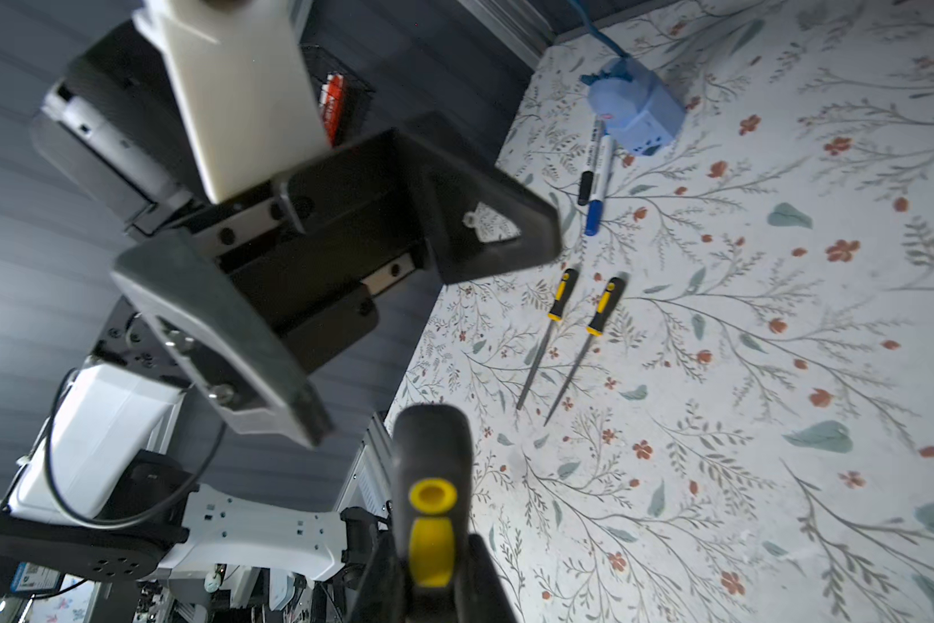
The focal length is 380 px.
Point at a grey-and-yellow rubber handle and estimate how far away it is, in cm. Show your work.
Position in the image: (435, 557)
Edges: (393, 523), (467, 524)
Size in the image = √((467 - 393)² + (524 - 523)²) = 74 px
Physical size ≈ 1.5 cm
Depth = focal length · physical size / size in the image = 380 · 1.5 / 74 = 7.7 cm
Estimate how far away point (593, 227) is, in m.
0.460
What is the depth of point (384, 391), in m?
0.818
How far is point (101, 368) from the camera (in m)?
0.257
